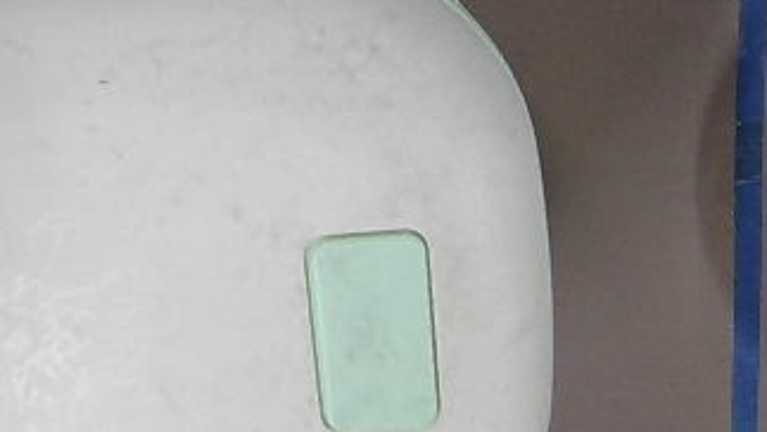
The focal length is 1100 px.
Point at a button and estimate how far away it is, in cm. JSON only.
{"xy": [371, 276], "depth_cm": 23.0}
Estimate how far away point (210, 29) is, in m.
0.224
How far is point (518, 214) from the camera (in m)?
0.232
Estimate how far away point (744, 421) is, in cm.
42.9
